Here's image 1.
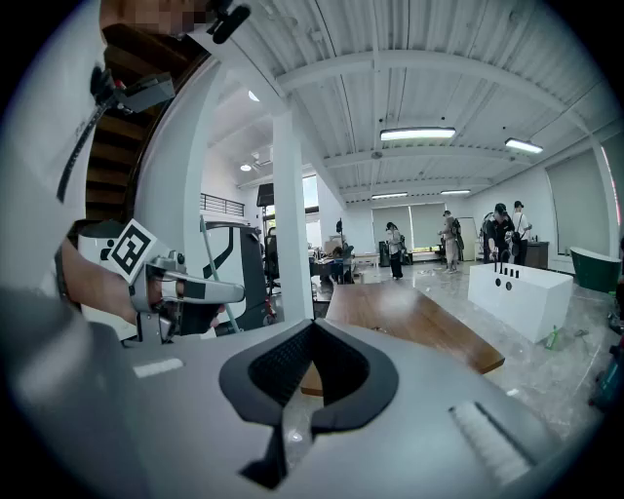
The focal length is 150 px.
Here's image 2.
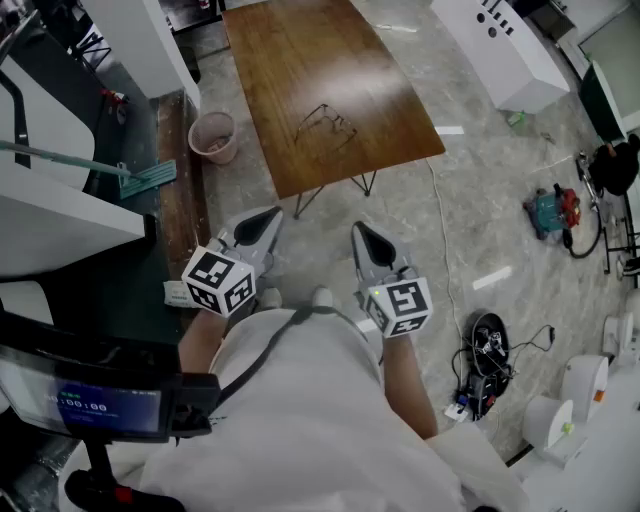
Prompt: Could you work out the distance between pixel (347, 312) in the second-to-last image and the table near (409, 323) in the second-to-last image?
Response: 0.31 metres

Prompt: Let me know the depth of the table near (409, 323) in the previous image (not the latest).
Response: 0.52 metres

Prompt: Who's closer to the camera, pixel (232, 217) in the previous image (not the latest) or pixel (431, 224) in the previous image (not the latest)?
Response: pixel (431, 224) in the previous image (not the latest)

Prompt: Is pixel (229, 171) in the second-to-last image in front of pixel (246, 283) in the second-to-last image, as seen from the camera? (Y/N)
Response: N

